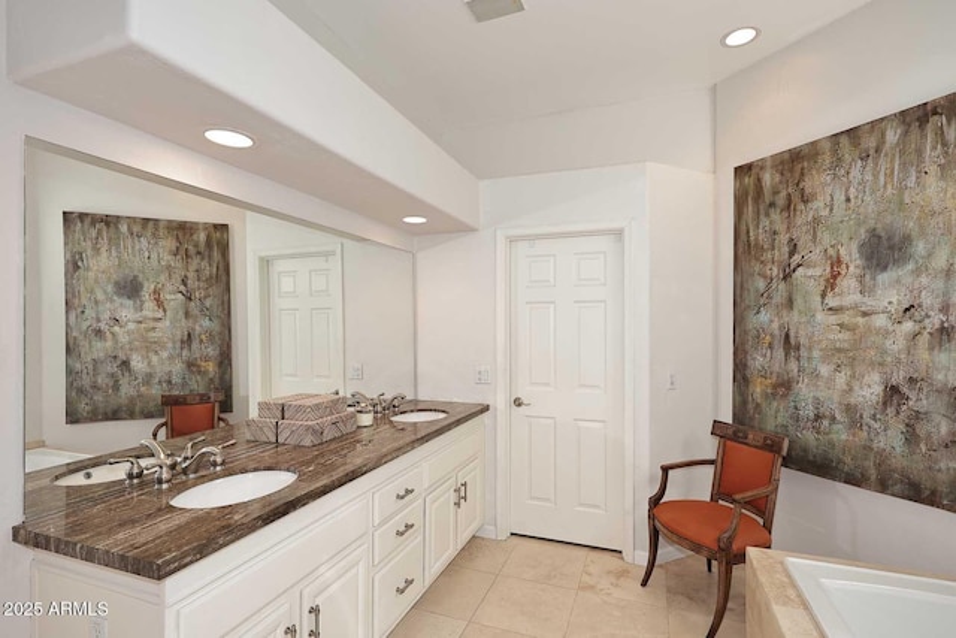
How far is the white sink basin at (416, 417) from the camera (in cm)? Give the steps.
Edge pixels: (390, 418), (448, 415)
Real size ≈ 35.8 cm
Size in the image = √((448 − 390)² + (418 − 415)²) = 58 px
Focal length ≈ 450 px
Depth = focal length × real size ÷ size in the image = 450 × 35.8 ÷ 58 = 277.8 cm
